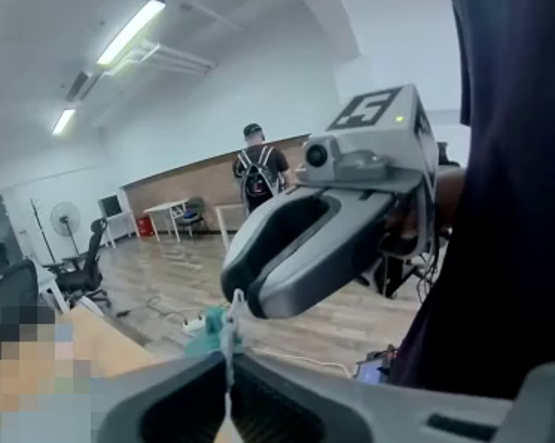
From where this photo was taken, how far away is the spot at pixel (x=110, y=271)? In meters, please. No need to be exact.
Somewhere near 2.92 meters.
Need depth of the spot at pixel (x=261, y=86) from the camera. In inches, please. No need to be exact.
Estimated at 115 inches.
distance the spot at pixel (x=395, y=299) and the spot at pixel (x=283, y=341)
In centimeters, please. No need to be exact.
roughly 99 centimeters
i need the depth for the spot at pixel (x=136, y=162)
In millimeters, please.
Looks like 4087 millimeters.
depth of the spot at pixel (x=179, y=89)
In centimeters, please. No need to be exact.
Close to 328 centimeters.
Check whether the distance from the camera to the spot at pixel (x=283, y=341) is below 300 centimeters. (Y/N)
Y.
